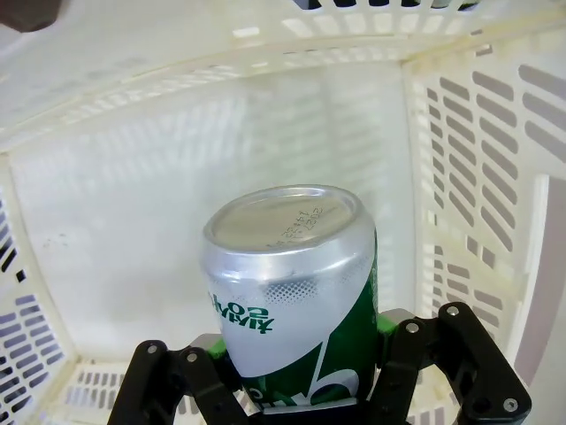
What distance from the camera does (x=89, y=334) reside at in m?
0.278

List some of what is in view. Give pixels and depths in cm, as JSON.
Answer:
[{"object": "cream Shopping basket", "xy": [115, 221], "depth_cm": 24.3}, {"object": "green can", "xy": [296, 301], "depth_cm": 8.5}]

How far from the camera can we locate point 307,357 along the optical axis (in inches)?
3.61

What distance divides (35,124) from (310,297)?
20.8 centimetres

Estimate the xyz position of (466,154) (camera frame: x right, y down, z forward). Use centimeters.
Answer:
(10.2, -3.5, 15.7)

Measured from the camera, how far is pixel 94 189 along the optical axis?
0.234 metres

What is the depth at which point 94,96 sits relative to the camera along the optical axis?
13.9 centimetres

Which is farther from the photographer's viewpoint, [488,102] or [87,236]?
[87,236]

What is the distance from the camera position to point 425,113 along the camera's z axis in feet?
0.654

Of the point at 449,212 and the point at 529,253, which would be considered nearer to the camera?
the point at 529,253

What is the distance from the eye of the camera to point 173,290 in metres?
0.262

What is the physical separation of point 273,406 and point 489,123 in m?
0.155

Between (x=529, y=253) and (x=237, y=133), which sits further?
(x=237, y=133)

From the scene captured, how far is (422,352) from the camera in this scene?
92mm

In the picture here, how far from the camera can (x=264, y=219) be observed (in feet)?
0.338

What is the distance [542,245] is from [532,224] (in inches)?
0.41

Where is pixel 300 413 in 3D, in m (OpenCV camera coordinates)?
(0.005, 0.060, 0.085)

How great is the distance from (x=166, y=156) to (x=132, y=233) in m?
0.072
